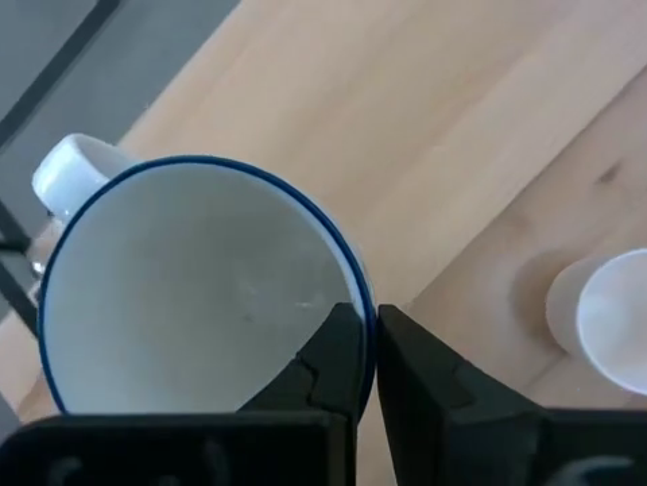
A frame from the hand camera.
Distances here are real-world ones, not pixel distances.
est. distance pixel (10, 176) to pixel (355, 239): 1.693 m
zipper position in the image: not in view
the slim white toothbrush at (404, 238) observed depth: not visible
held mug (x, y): (193, 297)
